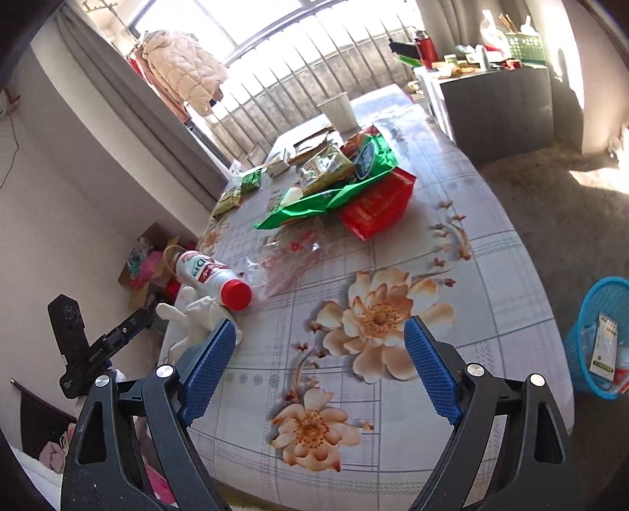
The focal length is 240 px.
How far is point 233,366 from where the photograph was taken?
0.259 metres

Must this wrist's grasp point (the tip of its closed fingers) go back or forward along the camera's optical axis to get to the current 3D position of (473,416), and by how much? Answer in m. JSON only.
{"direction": "back", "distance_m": 0.082}

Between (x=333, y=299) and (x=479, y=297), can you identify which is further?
(x=333, y=299)

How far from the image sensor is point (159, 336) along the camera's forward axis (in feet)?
4.362

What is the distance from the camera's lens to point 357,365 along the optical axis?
18.9cm

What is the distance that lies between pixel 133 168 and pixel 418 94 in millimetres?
2062

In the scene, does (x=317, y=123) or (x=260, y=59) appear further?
(x=260, y=59)

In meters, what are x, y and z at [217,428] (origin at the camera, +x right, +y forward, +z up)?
(-0.119, 0.211, -0.198)

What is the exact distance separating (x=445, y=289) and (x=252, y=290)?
24.2cm

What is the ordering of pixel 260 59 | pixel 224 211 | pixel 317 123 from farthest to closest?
pixel 260 59
pixel 317 123
pixel 224 211

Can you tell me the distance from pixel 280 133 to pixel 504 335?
8.164 feet

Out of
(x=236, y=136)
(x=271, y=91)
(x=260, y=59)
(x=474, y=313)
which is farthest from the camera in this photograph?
(x=236, y=136)

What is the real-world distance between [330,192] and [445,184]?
146 millimetres

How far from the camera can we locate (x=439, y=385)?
0.237 feet

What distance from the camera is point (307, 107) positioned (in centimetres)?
196.2

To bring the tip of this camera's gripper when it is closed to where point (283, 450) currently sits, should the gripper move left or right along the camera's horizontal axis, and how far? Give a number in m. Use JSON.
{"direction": "left", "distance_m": 0.035}

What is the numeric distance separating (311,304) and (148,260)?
1350 millimetres

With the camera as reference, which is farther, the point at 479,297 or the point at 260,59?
the point at 260,59

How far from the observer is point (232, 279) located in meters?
0.299

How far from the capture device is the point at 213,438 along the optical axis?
0.672 feet

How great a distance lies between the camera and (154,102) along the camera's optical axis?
0.863 meters

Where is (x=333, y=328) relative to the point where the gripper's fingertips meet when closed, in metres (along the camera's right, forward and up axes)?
(0.011, 0.096, -0.030)

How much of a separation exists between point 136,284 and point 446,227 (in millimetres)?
1562

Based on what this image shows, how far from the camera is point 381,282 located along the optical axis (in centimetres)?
22.6

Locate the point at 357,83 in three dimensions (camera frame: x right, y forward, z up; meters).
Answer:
(0.332, 1.730, 1.544)

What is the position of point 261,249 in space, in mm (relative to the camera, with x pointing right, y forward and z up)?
(-93, 373, 14)

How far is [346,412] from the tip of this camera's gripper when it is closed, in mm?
99
